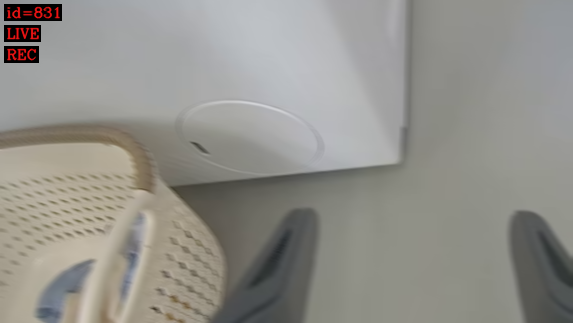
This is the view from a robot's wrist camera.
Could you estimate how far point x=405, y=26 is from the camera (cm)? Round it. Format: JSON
{"answer_cm": 45}
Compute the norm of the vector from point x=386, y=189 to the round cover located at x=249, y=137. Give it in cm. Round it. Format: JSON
{"answer_cm": 12}
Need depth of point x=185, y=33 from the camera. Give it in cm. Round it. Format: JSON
{"answer_cm": 29}
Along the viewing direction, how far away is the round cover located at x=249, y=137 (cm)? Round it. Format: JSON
{"answer_cm": 38}
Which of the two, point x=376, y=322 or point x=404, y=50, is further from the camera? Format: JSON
{"answer": "point x=404, y=50"}
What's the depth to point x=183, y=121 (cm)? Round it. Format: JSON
{"answer_cm": 37}
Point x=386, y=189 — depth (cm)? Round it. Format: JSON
{"answer_cm": 40}
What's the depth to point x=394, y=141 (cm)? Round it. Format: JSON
{"answer_cm": 36}
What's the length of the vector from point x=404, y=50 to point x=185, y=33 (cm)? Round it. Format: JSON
{"answer_cm": 22}
